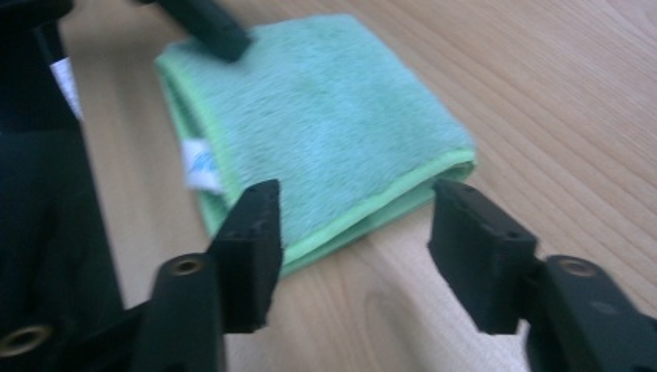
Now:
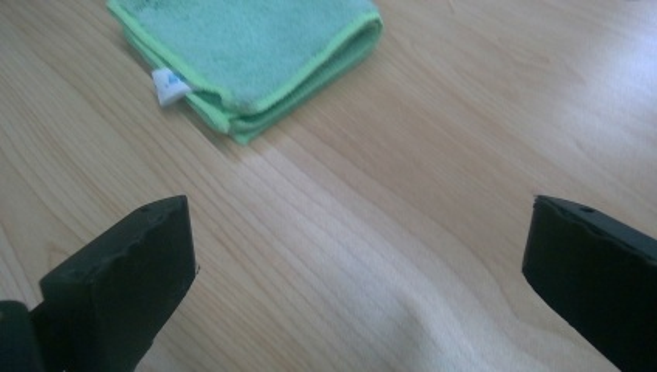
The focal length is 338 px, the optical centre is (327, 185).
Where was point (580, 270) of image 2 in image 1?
on the gripper
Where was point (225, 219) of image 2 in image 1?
hidden
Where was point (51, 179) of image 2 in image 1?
hidden
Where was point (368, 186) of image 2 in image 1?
out of view
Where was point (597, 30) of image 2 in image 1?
out of view
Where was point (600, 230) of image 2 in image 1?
on the gripper
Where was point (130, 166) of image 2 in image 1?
hidden
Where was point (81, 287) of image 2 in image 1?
on the gripper
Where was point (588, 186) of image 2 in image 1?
out of view
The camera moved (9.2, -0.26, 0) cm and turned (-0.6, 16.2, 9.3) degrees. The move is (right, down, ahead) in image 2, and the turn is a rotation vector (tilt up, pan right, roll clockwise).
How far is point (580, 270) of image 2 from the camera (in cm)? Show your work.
In image 1: it moves with the camera, so can't triangulate
Depth ≈ 7.3 cm
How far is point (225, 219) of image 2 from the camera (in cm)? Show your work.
In image 1: hidden, so can't triangulate
Depth ≈ 16.4 cm
